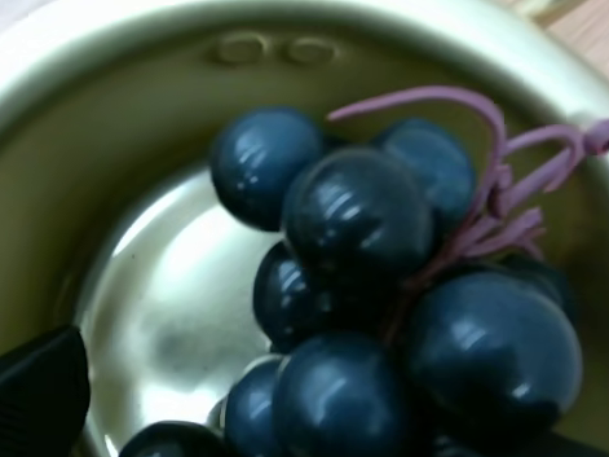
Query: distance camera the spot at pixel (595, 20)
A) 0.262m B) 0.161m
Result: B)
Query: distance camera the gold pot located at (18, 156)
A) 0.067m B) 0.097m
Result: B)
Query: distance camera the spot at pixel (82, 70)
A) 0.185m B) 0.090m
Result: B)
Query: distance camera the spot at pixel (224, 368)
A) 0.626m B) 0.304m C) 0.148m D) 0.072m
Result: C)
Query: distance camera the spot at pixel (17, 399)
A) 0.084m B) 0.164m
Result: A)
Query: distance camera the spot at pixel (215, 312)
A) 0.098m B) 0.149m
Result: B)
